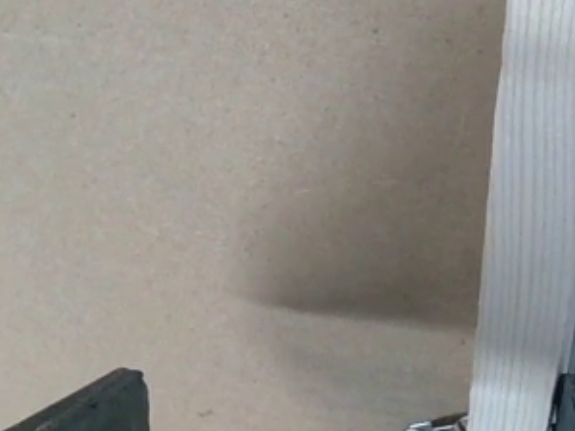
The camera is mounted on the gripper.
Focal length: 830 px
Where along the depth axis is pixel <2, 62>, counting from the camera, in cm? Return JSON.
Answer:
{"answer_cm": 17.7}
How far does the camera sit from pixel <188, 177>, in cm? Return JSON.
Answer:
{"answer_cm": 16.9}
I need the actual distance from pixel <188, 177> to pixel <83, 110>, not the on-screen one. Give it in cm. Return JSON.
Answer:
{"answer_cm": 2.5}
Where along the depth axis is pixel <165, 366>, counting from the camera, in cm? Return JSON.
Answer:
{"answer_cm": 19.6}
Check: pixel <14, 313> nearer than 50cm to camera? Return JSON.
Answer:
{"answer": true}
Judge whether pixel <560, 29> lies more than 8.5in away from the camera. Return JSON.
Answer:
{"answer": false}
